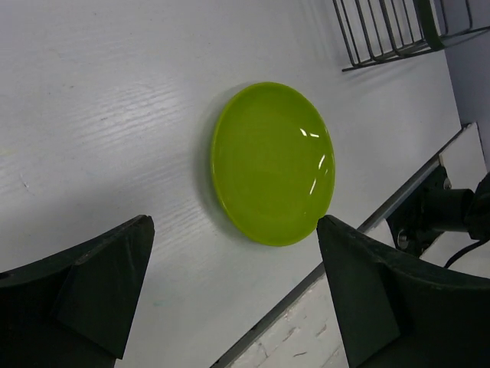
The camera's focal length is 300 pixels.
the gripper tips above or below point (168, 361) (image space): above
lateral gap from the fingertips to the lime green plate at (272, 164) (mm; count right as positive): 31
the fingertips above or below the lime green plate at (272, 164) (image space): below
